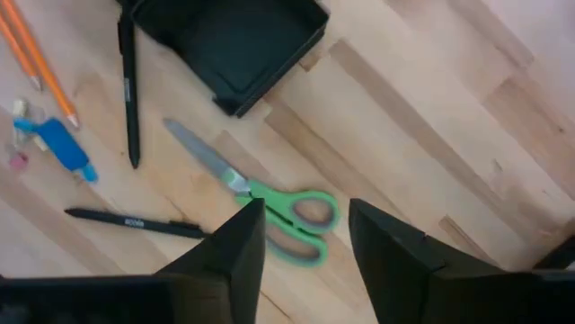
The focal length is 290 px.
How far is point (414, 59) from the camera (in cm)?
25.1
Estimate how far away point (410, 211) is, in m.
0.272
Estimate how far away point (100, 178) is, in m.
0.279
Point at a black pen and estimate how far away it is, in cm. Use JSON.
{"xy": [181, 229], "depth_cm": 28.0}
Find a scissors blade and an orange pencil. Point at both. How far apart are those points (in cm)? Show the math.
Scissors blade: pixel (222, 170), depth ≈ 27.3 cm
Orange pencil: pixel (16, 21), depth ≈ 25.9 cm
Gap across the image ≈ 22.5 cm
Depth gap = 27.3 - 25.9 = 1.4 cm
Straight-line distance = √(gap across the image² + depth gap²) = √(22.5² + 1.4²) = 22.5 cm
